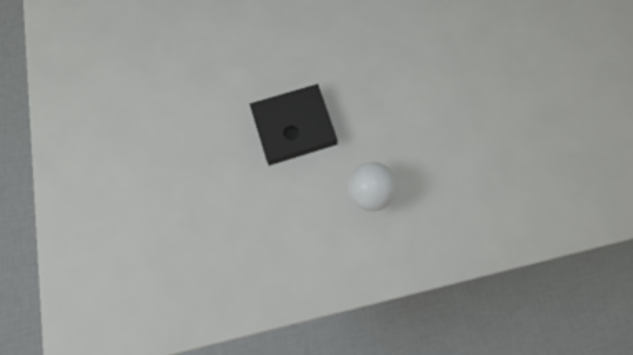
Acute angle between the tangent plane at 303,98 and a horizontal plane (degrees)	0
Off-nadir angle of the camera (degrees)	15
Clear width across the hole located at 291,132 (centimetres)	2
